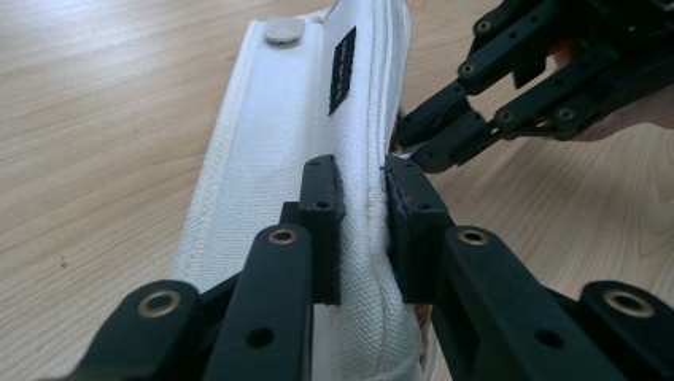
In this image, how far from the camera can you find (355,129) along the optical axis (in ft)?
0.419

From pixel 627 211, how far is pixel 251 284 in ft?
0.957

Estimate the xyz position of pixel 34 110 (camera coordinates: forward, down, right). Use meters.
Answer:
(0.186, -0.044, -0.165)

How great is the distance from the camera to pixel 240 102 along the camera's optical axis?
0.690 feet

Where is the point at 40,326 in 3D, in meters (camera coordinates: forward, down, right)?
(0.136, 0.054, -0.117)

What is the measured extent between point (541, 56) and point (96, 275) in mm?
234

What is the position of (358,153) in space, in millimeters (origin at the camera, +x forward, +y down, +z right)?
(119, -13, 7)

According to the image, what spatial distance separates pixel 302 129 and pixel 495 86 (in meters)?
0.191

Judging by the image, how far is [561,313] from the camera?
54 mm

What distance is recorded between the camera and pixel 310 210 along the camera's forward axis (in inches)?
3.32

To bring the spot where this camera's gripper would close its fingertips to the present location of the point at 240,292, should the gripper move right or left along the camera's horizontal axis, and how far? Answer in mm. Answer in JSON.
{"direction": "left", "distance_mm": 27}

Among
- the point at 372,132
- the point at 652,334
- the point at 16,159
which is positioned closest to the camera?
the point at 652,334

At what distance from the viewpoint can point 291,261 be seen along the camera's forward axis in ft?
0.230

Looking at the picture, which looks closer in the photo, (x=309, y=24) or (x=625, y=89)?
(x=625, y=89)

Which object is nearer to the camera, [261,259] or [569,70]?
[261,259]

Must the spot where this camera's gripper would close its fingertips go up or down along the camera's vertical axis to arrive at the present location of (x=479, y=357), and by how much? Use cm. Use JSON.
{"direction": "down", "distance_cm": 2.7}

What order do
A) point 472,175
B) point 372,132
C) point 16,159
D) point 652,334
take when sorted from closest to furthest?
1. point 652,334
2. point 372,132
3. point 16,159
4. point 472,175

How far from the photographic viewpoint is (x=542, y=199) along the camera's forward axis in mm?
236

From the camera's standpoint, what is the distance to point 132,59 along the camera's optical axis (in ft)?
0.727

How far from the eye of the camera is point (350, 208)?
0.332 ft

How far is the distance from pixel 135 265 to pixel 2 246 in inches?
2.14

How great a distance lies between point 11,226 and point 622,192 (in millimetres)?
376

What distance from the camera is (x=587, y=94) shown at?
0.450 ft

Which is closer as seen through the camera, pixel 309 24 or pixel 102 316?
pixel 102 316

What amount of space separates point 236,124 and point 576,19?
179 mm

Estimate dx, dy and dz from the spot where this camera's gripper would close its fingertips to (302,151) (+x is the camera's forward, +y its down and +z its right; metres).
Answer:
(0.083, -0.024, -0.029)

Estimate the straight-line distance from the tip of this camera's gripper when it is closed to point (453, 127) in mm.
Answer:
74
